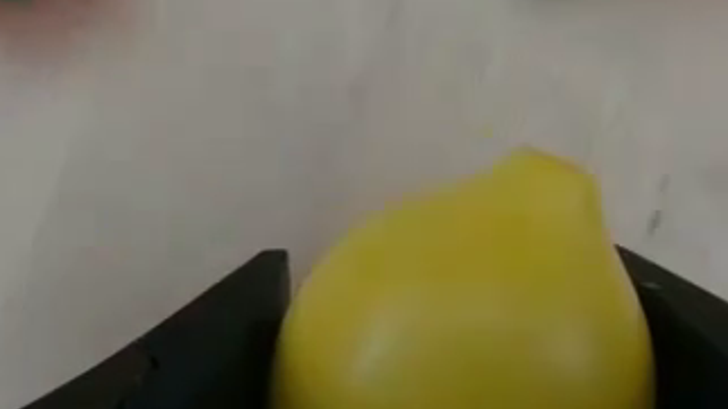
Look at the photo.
Checking: how far is the lemon near (460, 355) from my camera right now? 7.2 cm
